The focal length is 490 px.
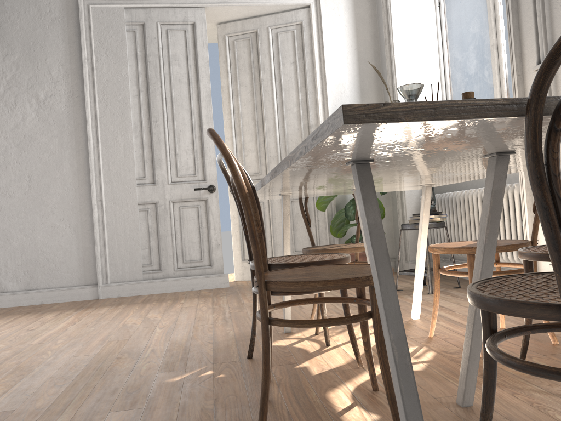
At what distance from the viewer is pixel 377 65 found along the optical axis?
5107 millimetres

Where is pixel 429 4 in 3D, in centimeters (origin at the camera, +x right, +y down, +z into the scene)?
(147, -208, 482)

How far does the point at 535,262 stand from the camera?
2135 millimetres

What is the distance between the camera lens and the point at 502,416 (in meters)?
1.42

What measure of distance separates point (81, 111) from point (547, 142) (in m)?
4.66

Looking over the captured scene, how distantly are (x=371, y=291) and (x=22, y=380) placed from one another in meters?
1.67

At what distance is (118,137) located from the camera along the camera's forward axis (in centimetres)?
472

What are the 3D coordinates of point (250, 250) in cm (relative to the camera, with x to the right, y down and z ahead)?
(-14, 16, 220)

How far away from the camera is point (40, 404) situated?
1.81 metres

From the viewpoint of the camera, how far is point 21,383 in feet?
6.86

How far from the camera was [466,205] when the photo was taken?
3.79 m

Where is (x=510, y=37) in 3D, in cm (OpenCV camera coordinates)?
(140, -108, 295)

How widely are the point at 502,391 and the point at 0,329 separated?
325cm

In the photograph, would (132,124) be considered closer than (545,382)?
No

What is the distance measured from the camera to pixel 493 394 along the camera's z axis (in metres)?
1.08

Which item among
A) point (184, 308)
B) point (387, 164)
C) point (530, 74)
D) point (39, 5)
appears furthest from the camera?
point (39, 5)

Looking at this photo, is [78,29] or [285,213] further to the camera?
[78,29]

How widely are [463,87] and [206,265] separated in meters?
2.98

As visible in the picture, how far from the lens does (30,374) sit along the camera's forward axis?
7.29 ft

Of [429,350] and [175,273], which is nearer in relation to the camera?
[429,350]

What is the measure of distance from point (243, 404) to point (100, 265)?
11.1 ft

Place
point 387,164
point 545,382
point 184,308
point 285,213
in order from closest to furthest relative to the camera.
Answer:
point 387,164 → point 545,382 → point 285,213 → point 184,308

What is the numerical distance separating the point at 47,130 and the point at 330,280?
4.19m
